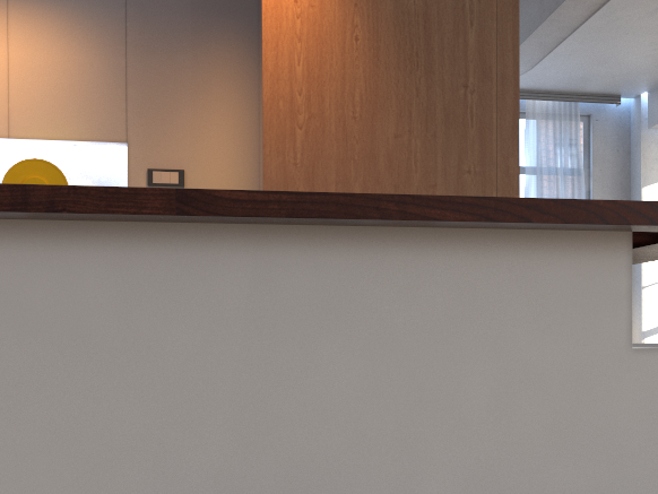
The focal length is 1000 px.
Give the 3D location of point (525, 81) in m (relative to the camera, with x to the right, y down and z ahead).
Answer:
(2.58, -2.18, 13.22)

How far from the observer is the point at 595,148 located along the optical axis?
14.0 metres

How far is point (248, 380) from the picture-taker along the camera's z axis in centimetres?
200

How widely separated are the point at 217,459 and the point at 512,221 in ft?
2.44

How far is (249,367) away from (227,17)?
120 inches

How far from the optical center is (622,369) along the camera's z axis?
2.07 metres

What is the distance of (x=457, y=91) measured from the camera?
14.0 ft

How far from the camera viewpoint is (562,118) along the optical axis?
13.8 meters

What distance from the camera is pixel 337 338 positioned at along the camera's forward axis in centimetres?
202

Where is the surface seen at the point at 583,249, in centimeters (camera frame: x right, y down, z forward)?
(54, 0, 208)

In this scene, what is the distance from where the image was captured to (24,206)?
6.12 feet

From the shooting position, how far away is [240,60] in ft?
15.6

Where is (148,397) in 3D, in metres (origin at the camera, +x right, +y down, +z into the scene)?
(-0.34, 0.29, 1.98)

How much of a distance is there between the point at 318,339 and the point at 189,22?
3027 mm

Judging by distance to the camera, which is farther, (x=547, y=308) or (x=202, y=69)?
(x=202, y=69)

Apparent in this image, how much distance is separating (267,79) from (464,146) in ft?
2.78

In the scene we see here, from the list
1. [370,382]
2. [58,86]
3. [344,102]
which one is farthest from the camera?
[58,86]

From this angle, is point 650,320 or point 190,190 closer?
point 190,190

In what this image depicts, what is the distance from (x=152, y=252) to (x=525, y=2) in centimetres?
832

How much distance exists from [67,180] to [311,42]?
46.3 inches

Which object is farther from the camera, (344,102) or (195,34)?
(195,34)

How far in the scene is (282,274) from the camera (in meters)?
2.02

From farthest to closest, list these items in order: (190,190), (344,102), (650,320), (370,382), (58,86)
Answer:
(650,320), (58,86), (344,102), (370,382), (190,190)
